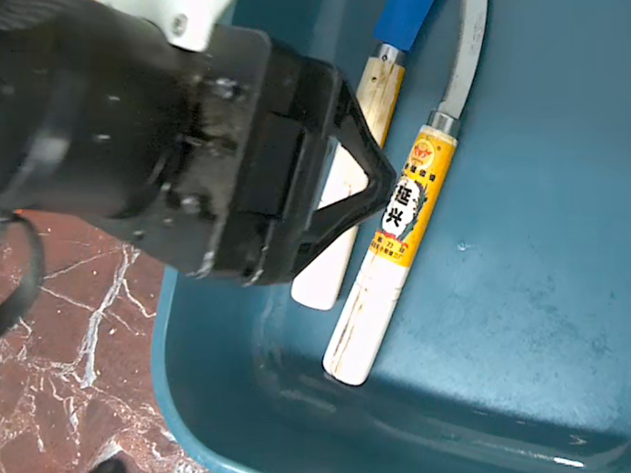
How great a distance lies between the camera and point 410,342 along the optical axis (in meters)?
0.33

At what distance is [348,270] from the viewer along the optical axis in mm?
348

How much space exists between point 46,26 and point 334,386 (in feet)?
0.77

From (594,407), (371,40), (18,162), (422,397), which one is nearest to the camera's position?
(18,162)

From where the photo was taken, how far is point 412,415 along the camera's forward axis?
32.8 cm

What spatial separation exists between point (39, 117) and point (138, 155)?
2.8 centimetres

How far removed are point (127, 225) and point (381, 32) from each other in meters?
0.19

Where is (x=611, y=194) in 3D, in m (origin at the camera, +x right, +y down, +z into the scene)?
(0.150, -0.019, 0.291)

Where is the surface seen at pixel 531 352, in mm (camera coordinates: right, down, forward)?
(110, 54, 306)

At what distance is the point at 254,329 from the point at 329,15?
0.17 metres

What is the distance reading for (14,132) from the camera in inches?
6.17

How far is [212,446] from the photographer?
30.0 centimetres

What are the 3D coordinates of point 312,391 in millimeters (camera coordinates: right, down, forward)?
(2, 74, 347)

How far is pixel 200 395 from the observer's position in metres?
0.32

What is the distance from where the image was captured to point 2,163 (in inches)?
6.25

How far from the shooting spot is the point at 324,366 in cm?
33.1

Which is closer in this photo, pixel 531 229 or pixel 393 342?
pixel 531 229

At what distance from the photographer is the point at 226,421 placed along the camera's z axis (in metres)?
0.32

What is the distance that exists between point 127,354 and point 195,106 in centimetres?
25.1

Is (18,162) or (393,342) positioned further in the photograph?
(393,342)

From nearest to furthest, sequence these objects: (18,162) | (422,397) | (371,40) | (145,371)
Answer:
(18,162), (422,397), (371,40), (145,371)

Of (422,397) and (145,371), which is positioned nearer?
(422,397)

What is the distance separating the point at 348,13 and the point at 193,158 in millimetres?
203
